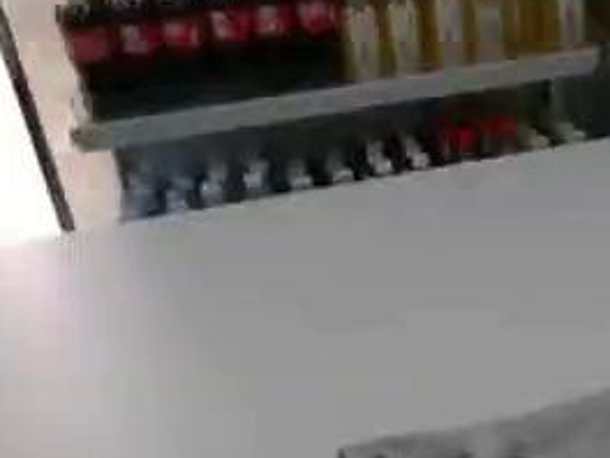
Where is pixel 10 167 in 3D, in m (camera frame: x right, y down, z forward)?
(-0.703, -0.142, 2.032)

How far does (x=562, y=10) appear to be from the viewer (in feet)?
4.256

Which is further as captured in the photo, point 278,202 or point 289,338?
point 278,202

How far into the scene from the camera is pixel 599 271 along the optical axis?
1.216 ft

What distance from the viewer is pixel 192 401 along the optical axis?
0.331 meters

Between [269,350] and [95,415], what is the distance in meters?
0.078

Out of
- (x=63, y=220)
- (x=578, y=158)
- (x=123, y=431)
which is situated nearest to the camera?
(x=123, y=431)

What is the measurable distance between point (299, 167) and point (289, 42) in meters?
0.236

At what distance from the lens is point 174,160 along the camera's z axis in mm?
1587

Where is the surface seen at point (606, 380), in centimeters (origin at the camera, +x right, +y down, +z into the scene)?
(11.8, 5.9, 28.3)

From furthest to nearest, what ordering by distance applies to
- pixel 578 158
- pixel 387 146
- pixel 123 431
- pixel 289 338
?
pixel 387 146, pixel 578 158, pixel 289 338, pixel 123 431

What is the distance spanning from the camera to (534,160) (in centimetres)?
55.3

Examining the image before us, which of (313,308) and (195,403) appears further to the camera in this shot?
(313,308)

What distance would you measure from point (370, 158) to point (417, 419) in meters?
1.167

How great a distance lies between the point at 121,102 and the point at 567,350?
3.727 feet

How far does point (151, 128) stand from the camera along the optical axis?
1314mm

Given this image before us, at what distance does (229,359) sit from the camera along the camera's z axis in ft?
1.178

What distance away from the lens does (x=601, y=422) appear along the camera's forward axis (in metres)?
0.235

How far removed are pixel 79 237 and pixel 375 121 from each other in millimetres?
1085

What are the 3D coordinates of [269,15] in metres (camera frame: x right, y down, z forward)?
(-0.052, -0.342, 1.292)

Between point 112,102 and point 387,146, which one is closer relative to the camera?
point 112,102

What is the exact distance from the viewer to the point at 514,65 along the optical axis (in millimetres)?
1295

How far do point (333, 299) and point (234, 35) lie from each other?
96.6 cm
